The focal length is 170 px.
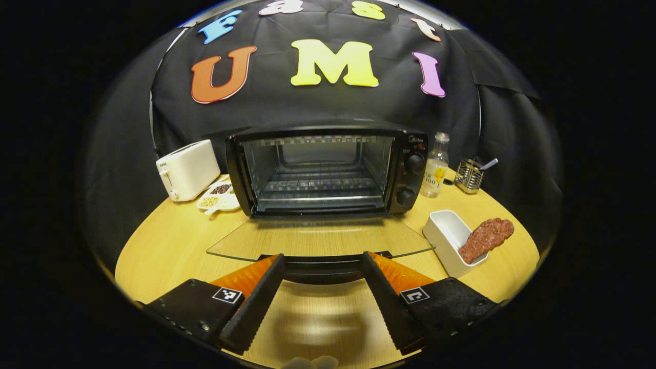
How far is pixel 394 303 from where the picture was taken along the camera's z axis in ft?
0.210

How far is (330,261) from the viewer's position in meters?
0.139

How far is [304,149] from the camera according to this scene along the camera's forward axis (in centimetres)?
45.6

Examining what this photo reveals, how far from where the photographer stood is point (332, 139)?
0.710 feet

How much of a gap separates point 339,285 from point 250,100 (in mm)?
659

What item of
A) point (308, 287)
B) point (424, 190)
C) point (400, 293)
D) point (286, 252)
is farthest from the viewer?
point (424, 190)

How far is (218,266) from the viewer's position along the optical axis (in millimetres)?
195

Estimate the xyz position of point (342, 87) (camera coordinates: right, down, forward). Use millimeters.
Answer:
(60, -422, 492)

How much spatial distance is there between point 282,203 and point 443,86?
87.6cm

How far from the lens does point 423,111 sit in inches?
21.38

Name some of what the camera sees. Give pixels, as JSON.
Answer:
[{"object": "lowered glass door", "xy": [318, 241]}]

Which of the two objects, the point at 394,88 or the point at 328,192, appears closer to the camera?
the point at 328,192

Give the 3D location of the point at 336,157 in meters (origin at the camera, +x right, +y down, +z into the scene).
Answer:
(0.031, -0.103, 0.463)

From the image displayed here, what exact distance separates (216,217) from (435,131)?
2.911 ft

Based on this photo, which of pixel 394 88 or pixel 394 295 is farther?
pixel 394 88

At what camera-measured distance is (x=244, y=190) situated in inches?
10.45

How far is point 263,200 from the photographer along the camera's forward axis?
0.298 metres

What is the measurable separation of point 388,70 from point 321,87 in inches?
11.96
